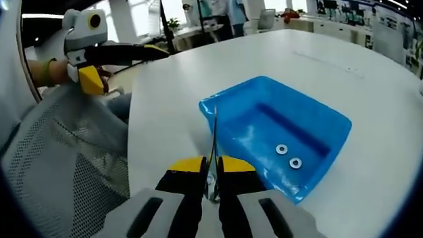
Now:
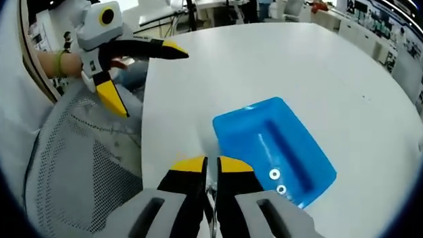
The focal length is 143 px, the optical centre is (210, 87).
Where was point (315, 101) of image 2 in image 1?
[303, 81]
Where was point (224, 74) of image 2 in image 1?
[206, 78]
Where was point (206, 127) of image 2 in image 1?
[195, 123]
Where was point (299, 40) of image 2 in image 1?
[274, 43]
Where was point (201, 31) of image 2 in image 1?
[180, 53]
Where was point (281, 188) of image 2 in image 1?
[295, 162]
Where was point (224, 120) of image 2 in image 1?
[212, 103]
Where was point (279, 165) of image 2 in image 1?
[285, 140]
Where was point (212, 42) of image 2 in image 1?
[192, 58]
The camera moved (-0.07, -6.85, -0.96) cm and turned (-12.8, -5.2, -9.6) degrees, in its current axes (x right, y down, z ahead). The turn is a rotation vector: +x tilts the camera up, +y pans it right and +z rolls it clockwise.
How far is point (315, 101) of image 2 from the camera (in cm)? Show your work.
Same point in image 1: (303, 81)
Lens distortion: too large to triangulate
Depth ~ 26.5 cm
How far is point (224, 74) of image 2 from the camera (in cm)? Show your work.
Same point in image 1: (206, 78)
Lens distortion: small
With the camera's turn undone = (206, 78) rotated by (12.8, 5.2, 9.6) degrees = (223, 46)
Disparity in y = 46 - 74 = -28 px
Pixels from centre = 46 - 87 = -41 px
Depth = (focal length * move down - pixels from centre * move ahead) / disparity = (143 * (-6.85) - (-41) * (-0.96)) / (-28) = (-979.55 - 39.36) / (-28) = -1018.91 / (-28) = 36.4 cm
